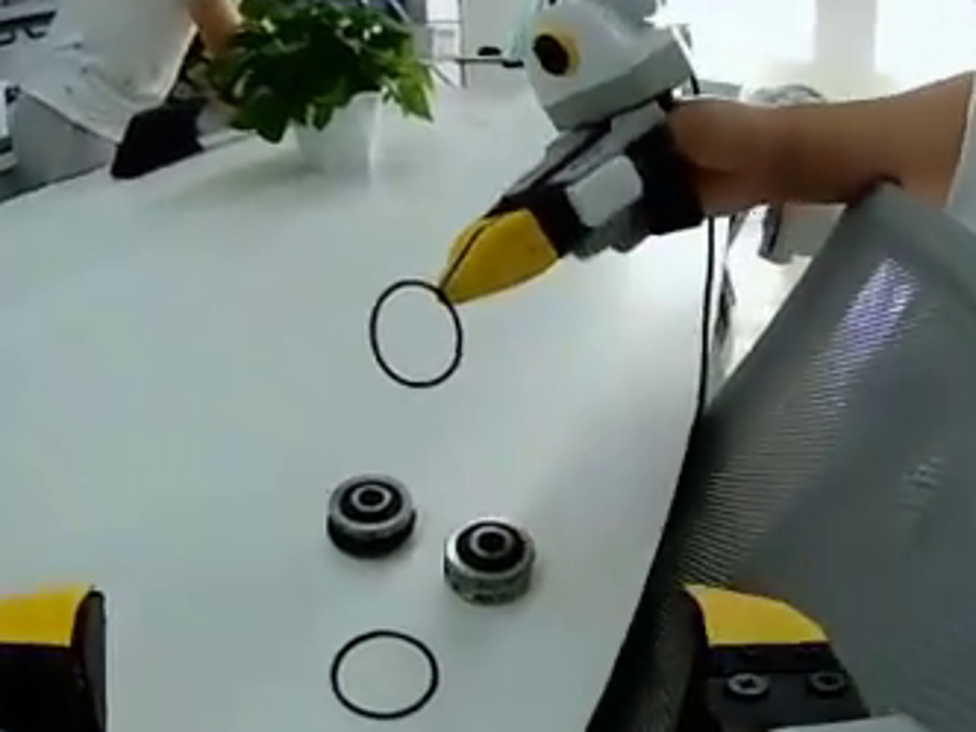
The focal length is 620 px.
Is the pixel column number of the potted plant higher than that of the image's centre column? no
Starting at the camera, which would the arm touch after the shorter straight move, the wheels or the potted plant? the wheels
A robot ignoring depth compares the image sizes of the potted plant and the wheels. Would it underestimate or overestimate the true size of the wheels relative to the potted plant? overestimate
